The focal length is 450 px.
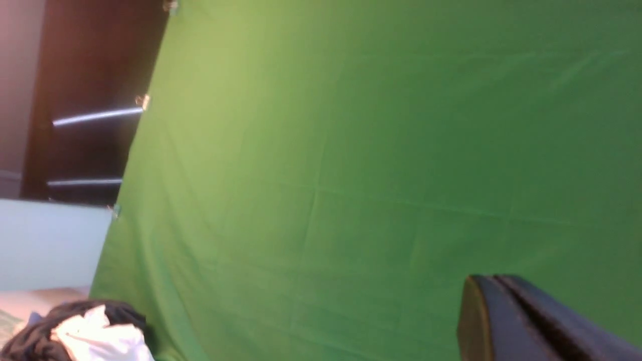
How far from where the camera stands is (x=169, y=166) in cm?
96.0

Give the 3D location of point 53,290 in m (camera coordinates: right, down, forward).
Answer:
(-0.702, 0.259, 1.161)

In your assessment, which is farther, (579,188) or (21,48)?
(21,48)

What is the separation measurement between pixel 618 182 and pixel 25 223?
1162mm

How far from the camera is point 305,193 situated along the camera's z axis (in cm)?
74.9

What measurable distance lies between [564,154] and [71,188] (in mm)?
995

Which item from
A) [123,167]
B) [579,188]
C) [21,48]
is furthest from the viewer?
[123,167]

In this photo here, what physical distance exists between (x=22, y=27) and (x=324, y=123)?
63.0 cm

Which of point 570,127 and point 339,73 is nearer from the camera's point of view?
point 570,127

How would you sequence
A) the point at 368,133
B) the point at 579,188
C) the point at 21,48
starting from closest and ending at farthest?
1. the point at 579,188
2. the point at 368,133
3. the point at 21,48

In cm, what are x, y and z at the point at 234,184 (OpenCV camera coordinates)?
(-17.6, -0.7, 83.5)

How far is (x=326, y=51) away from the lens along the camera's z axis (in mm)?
762

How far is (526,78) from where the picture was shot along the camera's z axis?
0.598 metres

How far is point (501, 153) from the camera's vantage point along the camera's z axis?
60.1cm

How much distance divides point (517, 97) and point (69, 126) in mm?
901

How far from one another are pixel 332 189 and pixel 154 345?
19.41 inches

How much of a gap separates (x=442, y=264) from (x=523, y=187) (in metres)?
0.146

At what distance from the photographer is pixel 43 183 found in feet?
3.241

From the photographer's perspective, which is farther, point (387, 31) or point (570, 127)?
point (387, 31)

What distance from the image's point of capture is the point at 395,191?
0.668 metres

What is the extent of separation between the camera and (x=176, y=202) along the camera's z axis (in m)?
0.920

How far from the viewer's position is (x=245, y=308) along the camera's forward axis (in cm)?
77.8

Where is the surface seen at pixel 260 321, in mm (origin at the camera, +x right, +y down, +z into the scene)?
(-117, 221, 761)
